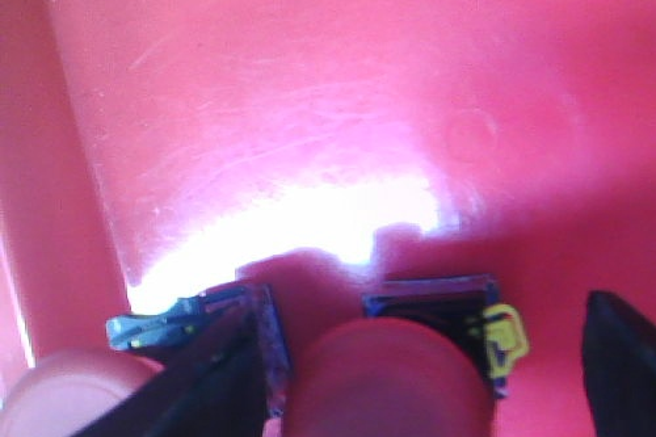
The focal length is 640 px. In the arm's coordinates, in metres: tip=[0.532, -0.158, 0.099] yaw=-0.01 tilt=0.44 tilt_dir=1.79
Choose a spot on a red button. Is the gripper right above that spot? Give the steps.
Red button: at (386, 410)
Going straight down, the gripper lands at: (432, 351)
Offset right in the picture ≈ -0.007 m
Offset up in the picture ≈ -0.009 m
Picture right, in the arm's axes = (cos(yaw), sin(yaw)) = (cos(-0.01), sin(-0.01)) = (1.000, -0.010)
Picture up, in the arm's axes = (-sin(yaw), cos(yaw)) = (0.010, 1.000)
Move = offset right × picture right + offset up × picture up = -0.007 × (1.000, -0.010) + (-0.009) × (0.010, 1.000) = (-0.007, -0.009) m
New position = tip + move = (0.532, -0.158) + (-0.007, -0.009) = (0.525, -0.167) m
Distance to move = √((-0.007)² + (-0.009)²) = 0.011 m
Lined up (within 0.02 m)? 0.011 < 0.02, so yes
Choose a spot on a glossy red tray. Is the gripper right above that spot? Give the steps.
Glossy red tray: at (395, 72)
Going straight down, the gripper lands at: (432, 351)
Offset right in the picture ≈ -0.016 m
Offset up in the picture ≈ 0.067 m
Picture right, in the arm's axes = (cos(yaw), sin(yaw)) = (cos(-0.01), sin(-0.01)) = (1.000, -0.010)
Picture up, in the arm's axes = (-sin(yaw), cos(yaw)) = (0.010, 1.000)
Move = offset right × picture right + offset up × picture up = -0.016 × (1.000, -0.010) + 0.067 × (0.010, 1.000) = (-0.015, 0.067) m
New position = tip + move = (0.532, -0.158) + (-0.015, 0.067) = (0.517, -0.091) m
Distance to move = √((-0.015)² + 0.067²) = 0.069 m
Lined up (within 0.02 m)? 0.069 ≥ 0.02, so no
